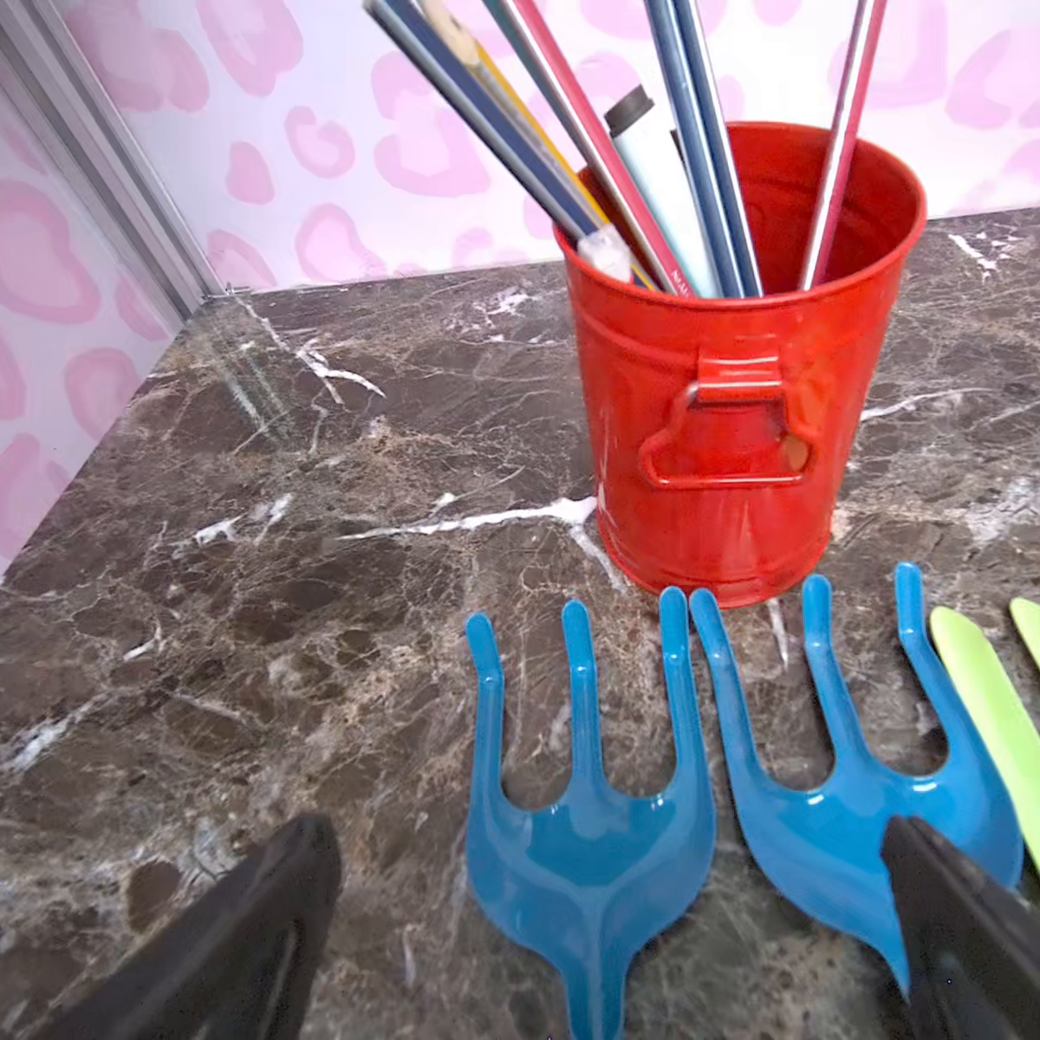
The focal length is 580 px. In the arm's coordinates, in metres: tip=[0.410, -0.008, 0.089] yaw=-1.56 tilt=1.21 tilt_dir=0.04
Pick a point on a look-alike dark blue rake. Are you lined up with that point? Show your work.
Look-alike dark blue rake: at (590, 872)
Going straight down, the gripper lands at: (627, 931)
Error right in the image ≈ -0.010 m
Error up in the image ≈ 0.013 m
Image right, in the arm's axes = (cos(yaw), sin(yaw)) = (cos(-1.56), sin(-1.56)) = (0.011, -1.000)
Image up, in the arm's axes = (-sin(yaw), cos(yaw)) = (1.000, 0.011)
Move = error right · image right + error up · image up = -0.010 · (0.011, -1.000) + 0.013 · (1.000, 0.011) = (0.013, 0.010) m
Goal = tip + move = (0.410, -0.008) + (0.013, 0.010) = (0.423, 0.002) m
Length of the move = √(0.013² + 0.010²) = 0.016 m
Lined up (within 0.02 m)? 0.016 < 0.02, so yes
